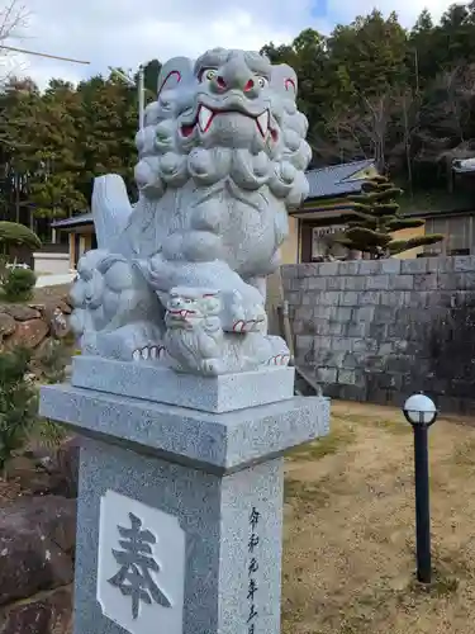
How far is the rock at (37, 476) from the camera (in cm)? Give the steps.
Edges: (0, 479), (64, 476)
Real size ≈ 37.7 cm
Size in pixels = √((64 - 0)² + (479 - 476)²) = 64 px
Focal length ≈ 530 px
Depth = focal length × real size / size in pixels = 530 × 37.7 / 64 = 312.2 cm
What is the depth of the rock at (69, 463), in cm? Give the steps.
Edges: (70, 437), (69, 497)
Real size ≈ 34.2 cm
Size in pixels = √((70 - 69)² + (497 - 437)²) = 60 px
Depth = focal length × real size / size in pixels = 530 × 34.2 / 60 = 302.1 cm
